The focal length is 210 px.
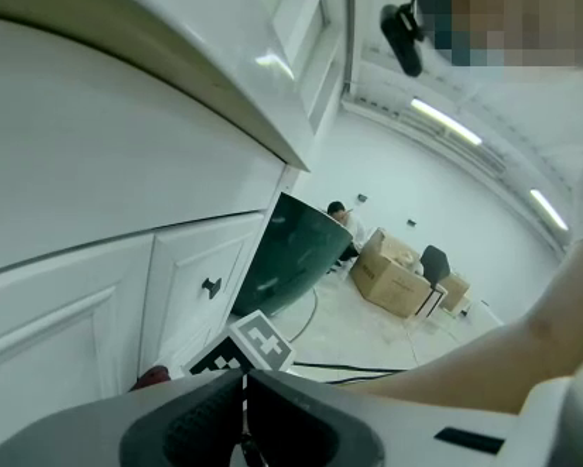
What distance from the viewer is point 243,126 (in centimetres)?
18.1

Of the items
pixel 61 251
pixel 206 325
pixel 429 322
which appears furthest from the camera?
pixel 429 322

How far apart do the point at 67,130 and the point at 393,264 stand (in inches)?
90.39

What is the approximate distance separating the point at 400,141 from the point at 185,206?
484.2 cm

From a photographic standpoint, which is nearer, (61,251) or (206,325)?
(61,251)

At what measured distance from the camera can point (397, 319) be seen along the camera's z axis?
2.06m

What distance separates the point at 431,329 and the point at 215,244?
9.588 ft

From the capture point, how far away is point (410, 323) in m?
2.11

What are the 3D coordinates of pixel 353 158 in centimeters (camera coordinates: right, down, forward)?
(123.4, -146.7, 423.8)

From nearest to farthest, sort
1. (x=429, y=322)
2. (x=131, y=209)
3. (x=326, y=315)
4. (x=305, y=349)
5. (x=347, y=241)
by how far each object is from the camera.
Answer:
(x=131, y=209)
(x=347, y=241)
(x=305, y=349)
(x=326, y=315)
(x=429, y=322)

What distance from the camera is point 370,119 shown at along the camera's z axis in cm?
405.8

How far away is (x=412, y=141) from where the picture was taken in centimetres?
403.9

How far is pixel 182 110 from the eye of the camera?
0.368 ft

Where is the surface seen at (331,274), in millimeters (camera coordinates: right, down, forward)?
(455, 454, 2422)

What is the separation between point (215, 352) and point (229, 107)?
0.620ft

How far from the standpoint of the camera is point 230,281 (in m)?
0.40

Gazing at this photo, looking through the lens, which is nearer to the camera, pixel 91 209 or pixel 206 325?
pixel 91 209

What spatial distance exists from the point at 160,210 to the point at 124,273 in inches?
1.97

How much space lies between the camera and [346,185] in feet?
14.30

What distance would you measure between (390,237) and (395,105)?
2.87 m

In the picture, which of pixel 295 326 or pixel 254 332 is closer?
pixel 254 332

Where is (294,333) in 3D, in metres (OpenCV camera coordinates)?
(0.034, 0.577, 1.161)

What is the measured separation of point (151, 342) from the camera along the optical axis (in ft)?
0.59
